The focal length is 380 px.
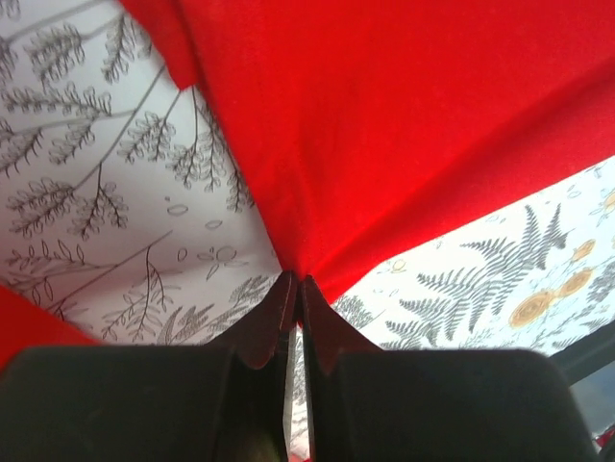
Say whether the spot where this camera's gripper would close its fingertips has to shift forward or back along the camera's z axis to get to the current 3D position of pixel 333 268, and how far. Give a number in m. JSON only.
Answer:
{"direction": "forward", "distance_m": 0.026}

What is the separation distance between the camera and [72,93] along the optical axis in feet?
0.345

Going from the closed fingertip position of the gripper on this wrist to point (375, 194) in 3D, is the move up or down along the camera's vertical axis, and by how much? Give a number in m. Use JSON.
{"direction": "up", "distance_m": 0.035}

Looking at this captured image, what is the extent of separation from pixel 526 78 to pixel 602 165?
101 millimetres

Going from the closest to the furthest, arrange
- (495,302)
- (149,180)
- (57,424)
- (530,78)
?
(57,424) < (149,180) < (530,78) < (495,302)

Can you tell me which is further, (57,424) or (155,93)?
(155,93)

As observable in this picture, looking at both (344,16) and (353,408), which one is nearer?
(353,408)

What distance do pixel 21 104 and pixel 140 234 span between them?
0.176 ft

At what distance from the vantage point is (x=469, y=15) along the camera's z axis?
0.129 meters

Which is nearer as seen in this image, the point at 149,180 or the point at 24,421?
the point at 24,421

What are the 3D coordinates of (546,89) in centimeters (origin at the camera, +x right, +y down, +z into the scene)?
(10.6, -6.2, 16.0)

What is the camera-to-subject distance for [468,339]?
0.282 meters

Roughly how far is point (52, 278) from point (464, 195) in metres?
0.177

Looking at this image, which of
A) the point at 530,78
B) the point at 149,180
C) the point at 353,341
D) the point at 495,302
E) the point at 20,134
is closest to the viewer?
the point at 353,341

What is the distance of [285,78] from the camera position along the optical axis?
12.4 centimetres

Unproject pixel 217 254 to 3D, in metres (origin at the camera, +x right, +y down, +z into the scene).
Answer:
(-0.034, 0.008, 0.156)

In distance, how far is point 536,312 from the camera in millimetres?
296

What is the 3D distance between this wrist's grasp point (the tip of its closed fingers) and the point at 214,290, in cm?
4.1

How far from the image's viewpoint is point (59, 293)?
5.53 inches

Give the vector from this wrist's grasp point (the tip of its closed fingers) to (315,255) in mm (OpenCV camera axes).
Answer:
(8, -9, 18)

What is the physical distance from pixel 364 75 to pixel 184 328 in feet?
0.432

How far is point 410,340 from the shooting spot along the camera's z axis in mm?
252

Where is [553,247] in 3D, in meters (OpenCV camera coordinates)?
(0.168, 0.009, 0.247)

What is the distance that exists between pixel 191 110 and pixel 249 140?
0.022 meters

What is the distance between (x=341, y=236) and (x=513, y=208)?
107mm

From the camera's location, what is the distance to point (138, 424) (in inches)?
1.14

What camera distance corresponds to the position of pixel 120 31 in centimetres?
10.1
